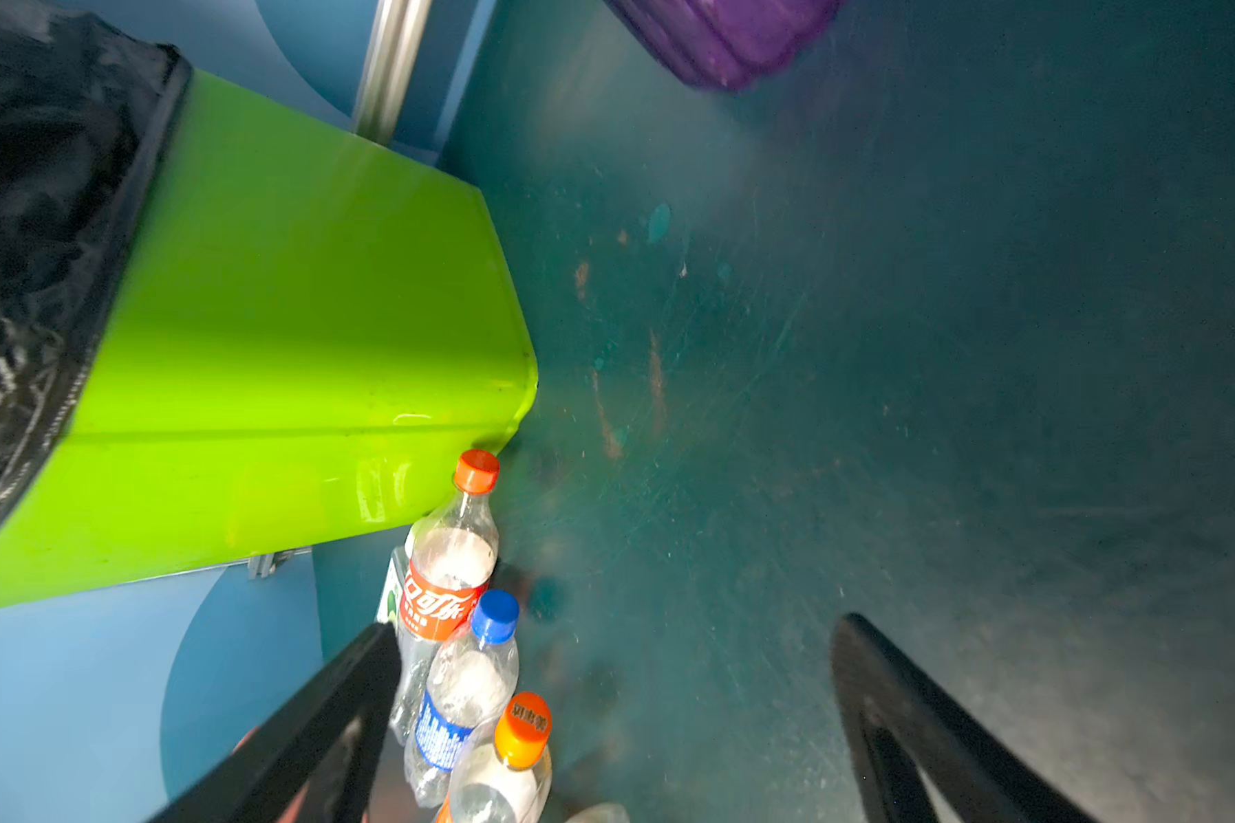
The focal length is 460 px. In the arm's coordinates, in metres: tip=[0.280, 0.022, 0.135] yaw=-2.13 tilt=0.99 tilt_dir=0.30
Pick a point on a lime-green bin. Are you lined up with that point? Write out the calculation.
Lime-green bin: pixel (314, 353)
Spot straight below the gripper: (845, 545)
Gap right in the picture ~ -0.203 m
Gap up in the picture ~ 0.079 m
Picture right, in the arm's axes = (cos(yaw), sin(yaw)) = (cos(-2.13), sin(-2.13)) = (-0.531, -0.848)
Picture up, in the arm's axes = (-sin(yaw), cos(yaw)) = (0.848, -0.531)
Move = gap right * picture right + gap up * picture up = -0.203 * (-0.531, -0.848) + 0.079 * (0.848, -0.531) = (0.175, 0.130) m
New position = tip + move = (0.280, 0.022) + (0.175, 0.130) = (0.455, 0.152) m
Length of the move = sqrt(0.175**2 + 0.130**2) = 0.218 m
Lined up (within 0.02 m)? 0.218 >= 0.02, so no
